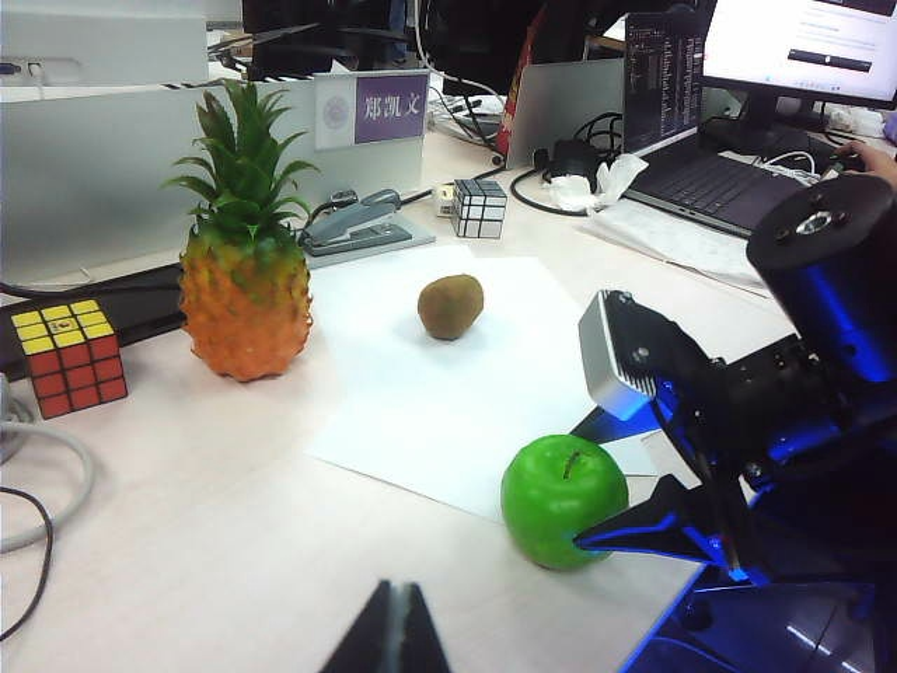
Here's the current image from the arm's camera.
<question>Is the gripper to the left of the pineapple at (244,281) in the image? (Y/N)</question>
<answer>N</answer>
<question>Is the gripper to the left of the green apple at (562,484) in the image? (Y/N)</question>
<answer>Y</answer>
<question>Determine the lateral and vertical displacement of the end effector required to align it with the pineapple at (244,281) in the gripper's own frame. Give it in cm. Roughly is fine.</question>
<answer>The in-plane displacement from the gripper axis to the pineapple at (244,281) amounts to 15 cm left and 11 cm down.</answer>
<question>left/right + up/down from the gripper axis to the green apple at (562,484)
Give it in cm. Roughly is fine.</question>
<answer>It's 7 cm right and 18 cm down in the gripper's frame.</answer>
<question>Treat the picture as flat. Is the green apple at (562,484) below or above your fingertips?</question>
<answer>In the picture, the green apple at (562,484) is above the fingertips.</answer>
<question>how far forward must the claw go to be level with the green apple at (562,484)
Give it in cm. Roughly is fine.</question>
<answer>Close to 23 cm.</answer>
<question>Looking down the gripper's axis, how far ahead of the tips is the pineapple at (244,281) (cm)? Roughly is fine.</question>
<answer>Around 36 cm forward.</answer>
